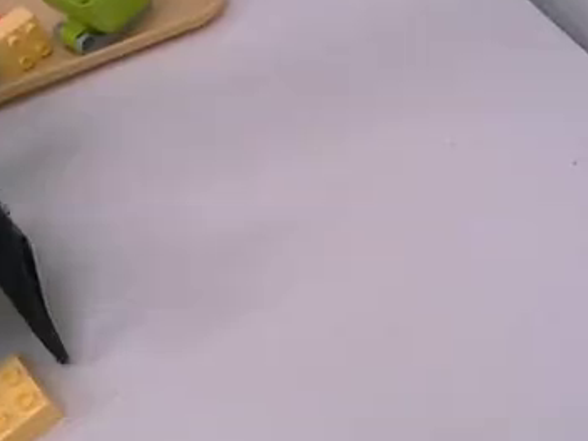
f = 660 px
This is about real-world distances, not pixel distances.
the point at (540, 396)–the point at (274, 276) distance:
6 in
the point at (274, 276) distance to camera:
14 in
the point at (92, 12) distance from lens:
18 in
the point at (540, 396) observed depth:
12 in
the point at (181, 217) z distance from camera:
15 in
